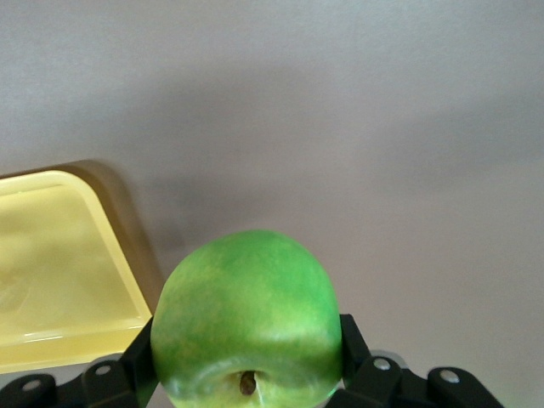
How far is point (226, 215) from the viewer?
369 millimetres

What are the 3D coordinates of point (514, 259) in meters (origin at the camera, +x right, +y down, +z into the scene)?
(0.290, 0.065, 0.392)

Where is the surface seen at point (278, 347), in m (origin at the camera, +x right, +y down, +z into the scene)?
(0.001, 0.049, 0.112)

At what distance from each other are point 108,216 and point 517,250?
47.9 centimetres

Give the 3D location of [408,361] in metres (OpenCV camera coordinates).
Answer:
(0.195, 0.227, 0.474)

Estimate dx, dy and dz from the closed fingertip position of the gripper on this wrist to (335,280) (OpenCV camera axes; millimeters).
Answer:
(87, 33, 244)

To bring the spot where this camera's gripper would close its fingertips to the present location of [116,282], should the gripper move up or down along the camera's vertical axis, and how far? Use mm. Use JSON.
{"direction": "down", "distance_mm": 36}

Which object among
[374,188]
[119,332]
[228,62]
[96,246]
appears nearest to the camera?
[228,62]

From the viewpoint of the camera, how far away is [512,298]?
0.42 metres

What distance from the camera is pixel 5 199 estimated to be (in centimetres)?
35.7

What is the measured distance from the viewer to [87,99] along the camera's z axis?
31.5 cm

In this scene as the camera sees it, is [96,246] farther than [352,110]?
Yes

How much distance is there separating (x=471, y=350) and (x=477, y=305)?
86 mm

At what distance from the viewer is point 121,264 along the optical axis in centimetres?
36.2

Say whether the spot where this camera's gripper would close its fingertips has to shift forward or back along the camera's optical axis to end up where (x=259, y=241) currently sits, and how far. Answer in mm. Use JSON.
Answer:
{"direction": "back", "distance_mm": 24}

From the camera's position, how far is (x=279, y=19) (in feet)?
0.93

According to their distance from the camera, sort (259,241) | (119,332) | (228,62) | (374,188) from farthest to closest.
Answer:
(119,332) > (374,188) > (228,62) > (259,241)

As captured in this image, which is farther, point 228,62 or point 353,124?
point 353,124

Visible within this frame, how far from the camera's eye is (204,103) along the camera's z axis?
0.32 meters

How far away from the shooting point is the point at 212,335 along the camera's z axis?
4.39 inches

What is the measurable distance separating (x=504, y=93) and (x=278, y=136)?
0.717ft

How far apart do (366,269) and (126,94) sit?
32.5 cm

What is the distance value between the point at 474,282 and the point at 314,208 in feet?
0.76

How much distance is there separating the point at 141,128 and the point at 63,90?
7.8 cm

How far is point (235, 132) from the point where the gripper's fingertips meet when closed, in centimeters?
21.2

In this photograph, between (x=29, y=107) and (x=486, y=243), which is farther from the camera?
(x=486, y=243)

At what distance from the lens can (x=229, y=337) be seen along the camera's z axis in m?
0.11
